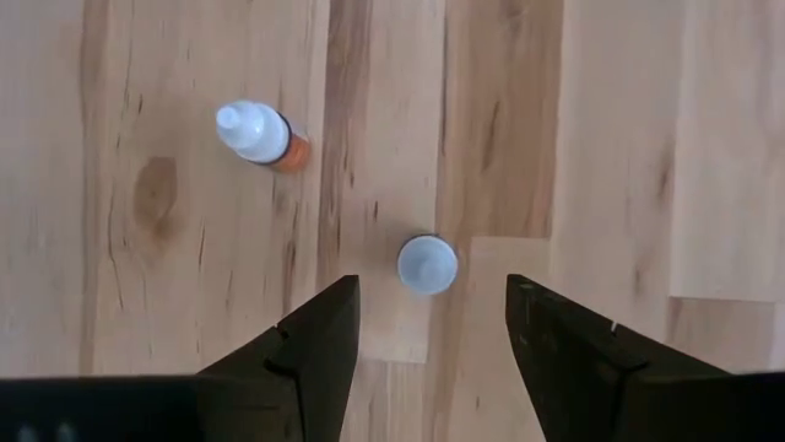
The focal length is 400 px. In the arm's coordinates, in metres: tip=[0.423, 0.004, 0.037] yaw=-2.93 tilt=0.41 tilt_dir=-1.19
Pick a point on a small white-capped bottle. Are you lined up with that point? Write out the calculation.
Small white-capped bottle: at (427, 265)
Where the gripper would land: (438, 289)
Error right in the picture ≈ -0.003 m
Error up in the picture ≈ 0.007 m
Picture right, in the arm's axes = (cos(yaw), sin(yaw)) = (cos(-2.93), sin(-2.93)) = (-0.978, -0.210)
Picture up, in the arm's axes = (-sin(yaw), cos(yaw)) = (0.210, -0.978)
Move = error right × picture right + error up × picture up = -0.003 × (-0.978, -0.210) + 0.007 × (0.210, -0.978) = (0.004, -0.006) m
Goal = tip + move = (0.423, 0.004) + (0.004, -0.006) = (0.427, -0.002) m
Length of the move = √(0.004² + (-0.006)²) = 0.007 m
Lined up (within 0.02 m)? 0.007 < 0.02, so yes
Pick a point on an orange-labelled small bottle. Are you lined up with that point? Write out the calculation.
Orange-labelled small bottle: at (263, 135)
Where the gripper would land: (438, 289)
Error right in the picture ≈ -0.050 m
Error up in the picture ≈ 0.043 m
Picture right, in the arm's axes = (cos(yaw), sin(yaw)) = (cos(-2.93), sin(-2.93)) = (-0.978, -0.210)
Picture up, in the arm's axes = (-sin(yaw), cos(yaw)) = (0.210, -0.978)
Move = error right × picture right + error up × picture up = -0.050 × (-0.978, -0.210) + 0.043 × (0.210, -0.978) = (0.058, -0.032) m
Goal = tip + move = (0.423, 0.004) + (0.058, -0.032) = (0.481, -0.028) m
Length of the move = √(0.058² + (-0.032)²) = 0.066 m
Lined up (within 0.02 m)? 0.066 ≥ 0.02, so no
